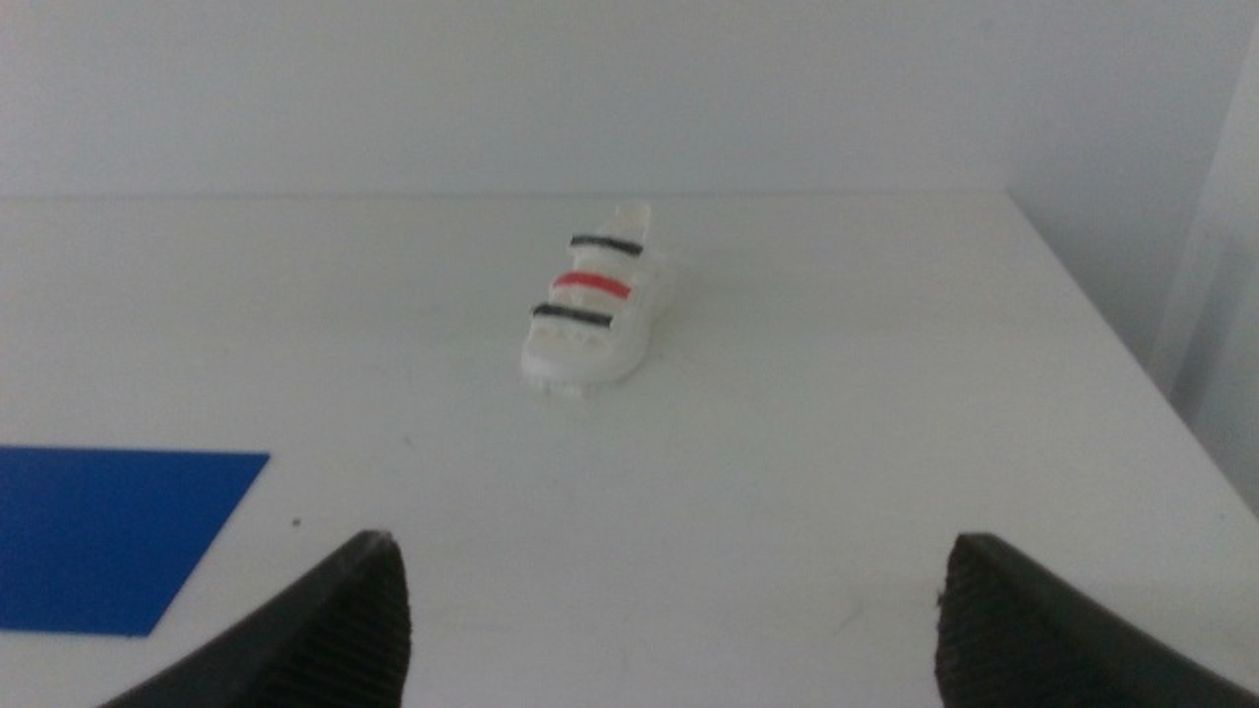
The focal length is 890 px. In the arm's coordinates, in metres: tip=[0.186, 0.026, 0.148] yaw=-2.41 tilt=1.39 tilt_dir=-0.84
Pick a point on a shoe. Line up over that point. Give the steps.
Shoe: pixel (597, 321)
Going straight down, the gripper lands: below the picture
Offset right in the picture ≈ -0.025 m
Offset up in the picture ≈ 0.288 m
Picture right, in the arm's axes = (cos(yaw), sin(yaw)) = (cos(-2.41), sin(-2.41)) = (-0.744, -0.668)
Picture up, in the arm's axes = (-sin(yaw), cos(yaw)) = (0.668, -0.744)
Move = offset right · picture right + offset up · picture up = -0.025 · (-0.744, -0.668) + 0.288 · (0.668, -0.744) = (0.211, -0.198) m
Target = tip + move = (0.186, 0.026) + (0.211, -0.198) = (0.397, -0.172) m
Length of the move = √(0.211² + (-0.198)²) = 0.289 m
Lined up to begin with (within 0.02 m)? 0.289 ≥ 0.02, so no
